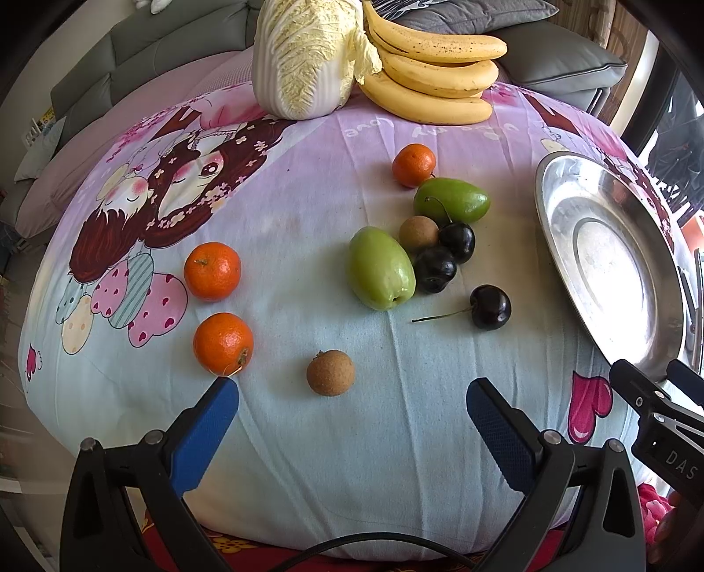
what's the real distance point (176,164) to point (512,347)
36.6 cm
How far is point (482,229) from point (214,415)?
19.8 cm
Camera-to-point (419,318) range?
15.5 cm
Tell me the distance between the camera and point (176,164).
23.4 cm
I'm wondering how far point (419,318) is from point (226,143).
27.3 cm
Depth of point (435,128) from the viewer?
23.1 cm
